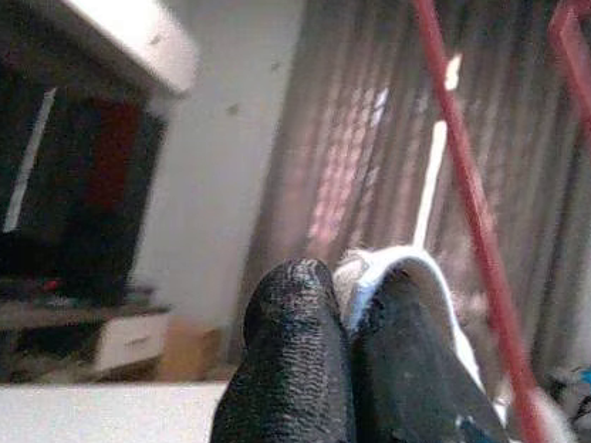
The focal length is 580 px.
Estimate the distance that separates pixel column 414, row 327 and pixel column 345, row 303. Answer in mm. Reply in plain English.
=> About 11 mm, straight-line.
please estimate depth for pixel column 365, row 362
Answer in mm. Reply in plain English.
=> I'd estimate 70 mm.
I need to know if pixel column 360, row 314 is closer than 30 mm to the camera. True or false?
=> false
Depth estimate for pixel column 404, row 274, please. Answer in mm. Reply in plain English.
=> I'd say 90 mm.
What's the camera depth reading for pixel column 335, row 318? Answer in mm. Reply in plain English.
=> Roughly 76 mm from the viewpoint.
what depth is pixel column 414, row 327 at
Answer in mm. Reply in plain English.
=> Depth: 74 mm.
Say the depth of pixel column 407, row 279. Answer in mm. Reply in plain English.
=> It's about 86 mm away.
